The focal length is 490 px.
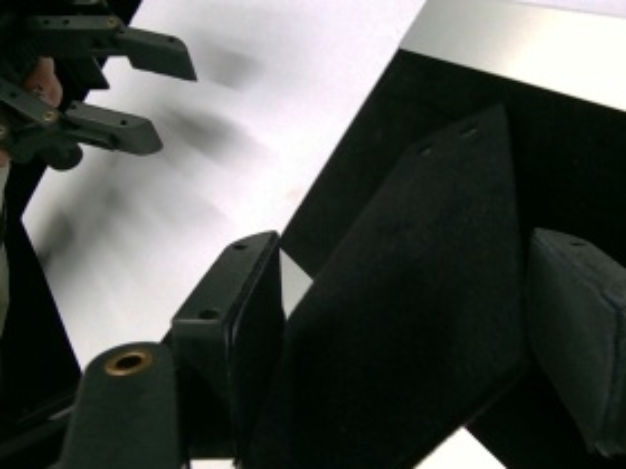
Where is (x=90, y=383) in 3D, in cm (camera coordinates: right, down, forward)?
(-2.8, 1.9, 6.6)

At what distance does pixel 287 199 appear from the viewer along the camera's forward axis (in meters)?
0.230

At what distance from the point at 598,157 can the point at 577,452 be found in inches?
3.17

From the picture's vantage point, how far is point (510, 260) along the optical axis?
0.084 m

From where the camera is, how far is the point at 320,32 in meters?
0.256

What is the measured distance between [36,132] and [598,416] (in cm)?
26.2

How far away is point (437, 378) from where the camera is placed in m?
0.075

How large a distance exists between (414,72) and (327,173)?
56 millimetres

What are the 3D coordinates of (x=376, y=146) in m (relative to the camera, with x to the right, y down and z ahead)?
(0.026, -0.036, 0.197)

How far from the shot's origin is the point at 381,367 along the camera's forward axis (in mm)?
86

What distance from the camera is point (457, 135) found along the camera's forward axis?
16.0cm

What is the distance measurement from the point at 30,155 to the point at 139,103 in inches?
5.57

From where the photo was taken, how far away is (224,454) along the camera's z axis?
73 mm

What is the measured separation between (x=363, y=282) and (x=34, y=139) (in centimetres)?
20.7

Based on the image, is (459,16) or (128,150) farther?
(128,150)

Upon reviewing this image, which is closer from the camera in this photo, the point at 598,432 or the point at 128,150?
the point at 598,432

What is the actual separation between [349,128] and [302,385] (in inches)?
5.91

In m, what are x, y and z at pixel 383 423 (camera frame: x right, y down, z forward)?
(0.011, 0.030, 0.075)

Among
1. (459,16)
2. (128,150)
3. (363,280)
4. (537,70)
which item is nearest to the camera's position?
(363,280)

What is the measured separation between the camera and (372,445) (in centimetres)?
7.3

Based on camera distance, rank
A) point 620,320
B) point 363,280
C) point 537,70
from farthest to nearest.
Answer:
point 537,70, point 363,280, point 620,320

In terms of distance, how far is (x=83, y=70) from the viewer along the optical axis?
0.307m

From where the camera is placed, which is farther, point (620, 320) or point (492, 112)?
point (492, 112)
